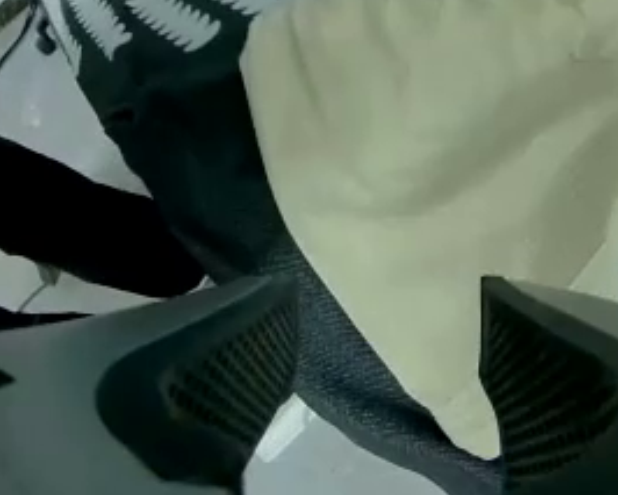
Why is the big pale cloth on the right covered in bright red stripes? It has no red stripes; it's a plain cream or beige color.
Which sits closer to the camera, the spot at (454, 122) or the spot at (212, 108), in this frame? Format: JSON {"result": "spot at (454, 122)"}
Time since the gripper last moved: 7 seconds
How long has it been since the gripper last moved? The gripper last moved 7 seconds ago.
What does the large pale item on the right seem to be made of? Fabric
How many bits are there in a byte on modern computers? Eight bits
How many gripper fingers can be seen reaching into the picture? Two gripper fingers are visible.
